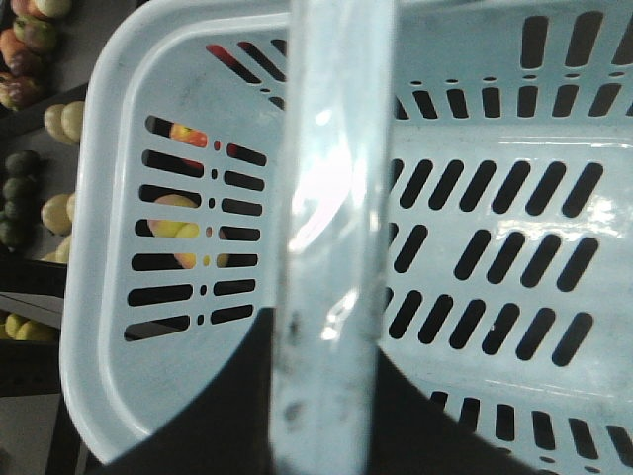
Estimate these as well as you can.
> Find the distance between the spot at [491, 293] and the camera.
11.6 inches
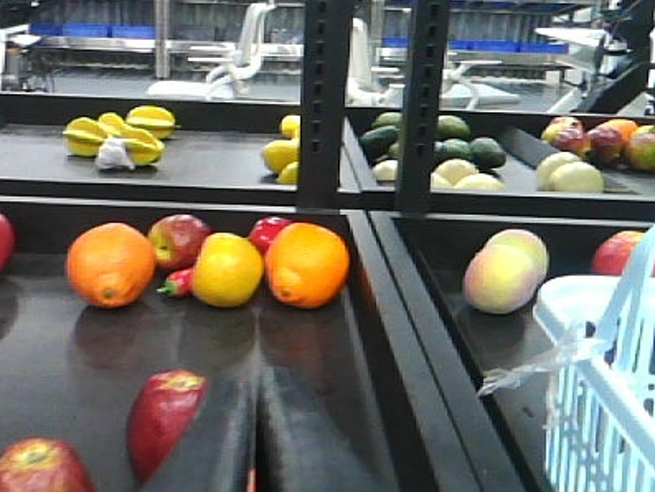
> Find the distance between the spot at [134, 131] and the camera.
58.3 inches
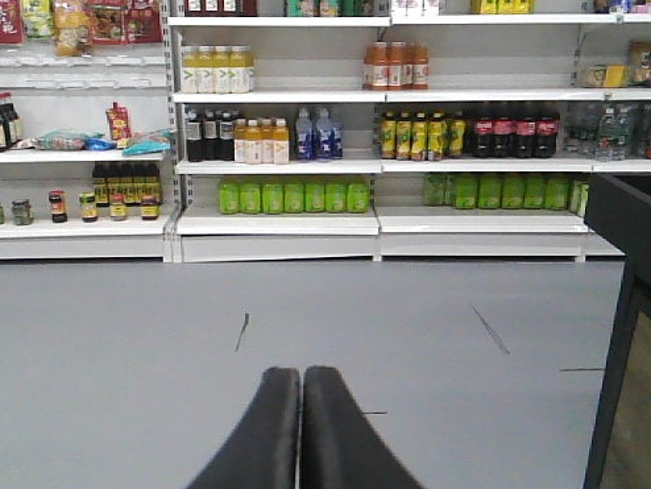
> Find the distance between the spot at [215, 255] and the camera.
111.7 inches
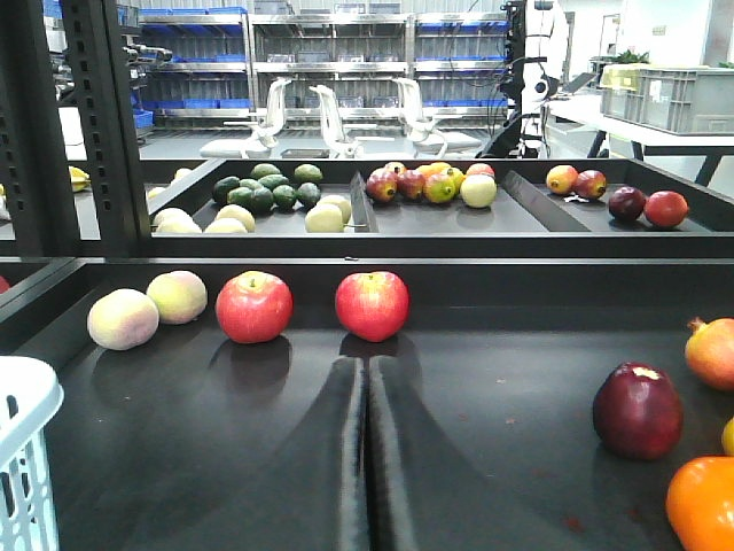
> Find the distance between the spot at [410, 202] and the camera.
56.1 inches
